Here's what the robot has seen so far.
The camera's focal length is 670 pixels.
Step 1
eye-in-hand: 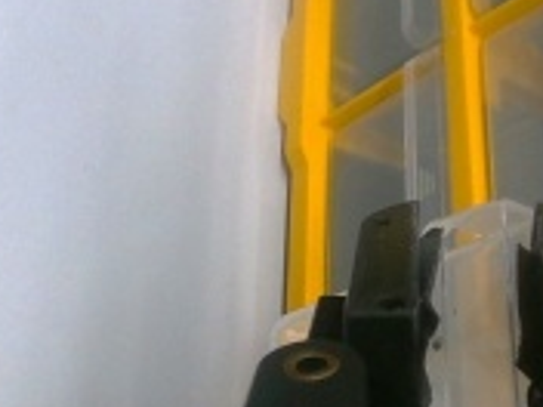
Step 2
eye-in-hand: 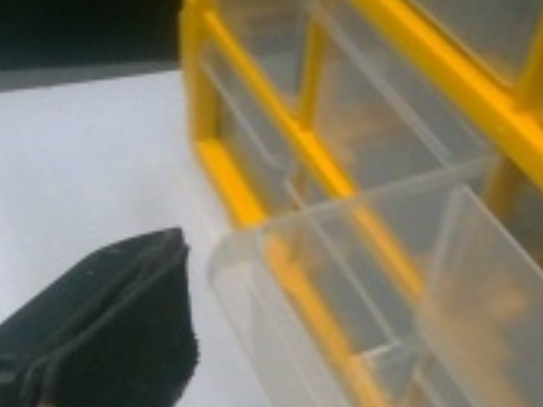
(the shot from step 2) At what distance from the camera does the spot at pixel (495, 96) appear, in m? Close to 0.196 m.
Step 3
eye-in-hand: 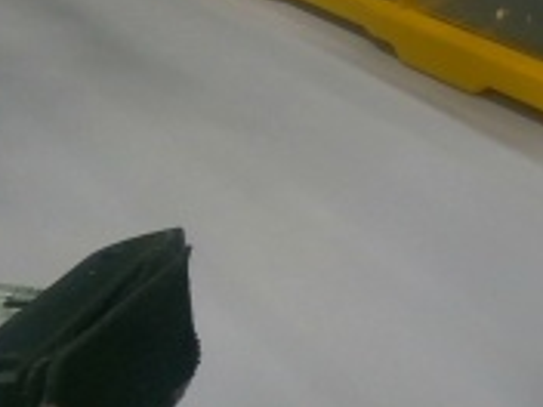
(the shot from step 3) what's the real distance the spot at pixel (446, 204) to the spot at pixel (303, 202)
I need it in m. That's roughly 0.056 m.
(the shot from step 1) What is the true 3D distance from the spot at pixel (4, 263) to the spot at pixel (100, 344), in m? The distance is about 0.043 m.
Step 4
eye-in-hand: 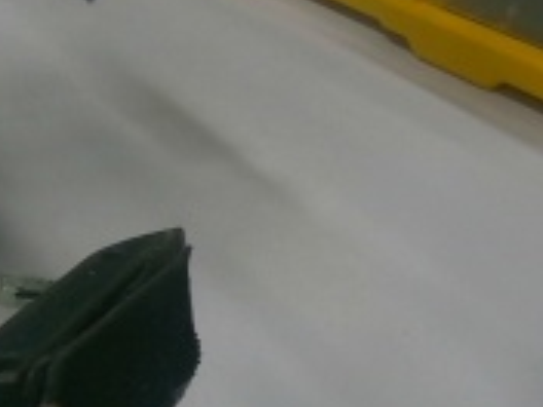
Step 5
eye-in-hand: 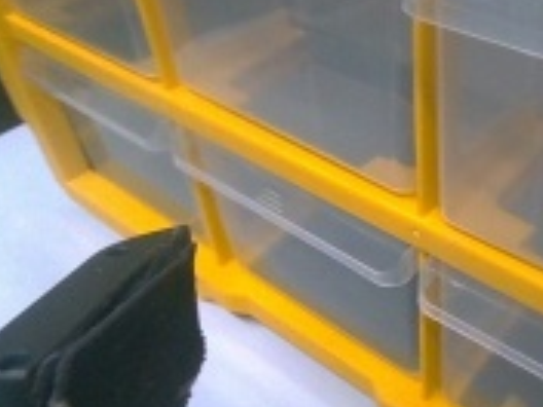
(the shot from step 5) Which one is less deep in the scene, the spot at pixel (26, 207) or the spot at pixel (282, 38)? It looks like the spot at pixel (282, 38) is nearer.
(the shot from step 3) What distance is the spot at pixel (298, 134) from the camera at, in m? Roughly 0.308 m.
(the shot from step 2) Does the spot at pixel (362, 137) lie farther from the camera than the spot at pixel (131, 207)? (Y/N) N.
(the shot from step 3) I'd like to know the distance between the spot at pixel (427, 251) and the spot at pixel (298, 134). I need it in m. My estimate is 0.096 m.
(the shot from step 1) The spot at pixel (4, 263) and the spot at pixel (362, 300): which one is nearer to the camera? The closer one is the spot at pixel (362, 300).
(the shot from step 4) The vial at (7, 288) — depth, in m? Estimated at 0.229 m.
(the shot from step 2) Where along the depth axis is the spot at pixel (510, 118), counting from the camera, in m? 0.189 m, roughly.
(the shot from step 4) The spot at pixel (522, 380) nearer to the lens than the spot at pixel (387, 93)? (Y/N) Y.
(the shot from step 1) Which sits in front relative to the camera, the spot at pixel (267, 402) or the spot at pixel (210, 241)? It's the spot at pixel (267, 402).
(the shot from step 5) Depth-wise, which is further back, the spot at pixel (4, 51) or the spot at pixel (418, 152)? The spot at pixel (4, 51), it's more distant.
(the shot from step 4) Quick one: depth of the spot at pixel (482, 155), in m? Roughly 0.278 m.
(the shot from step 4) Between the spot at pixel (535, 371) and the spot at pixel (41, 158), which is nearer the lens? The spot at pixel (535, 371) is the nearer one.
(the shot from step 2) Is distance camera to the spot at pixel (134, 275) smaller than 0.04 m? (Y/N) N.
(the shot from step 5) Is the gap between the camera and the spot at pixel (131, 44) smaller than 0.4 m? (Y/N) Y.
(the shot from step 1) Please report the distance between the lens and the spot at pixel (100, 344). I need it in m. The depth is 0.263 m.
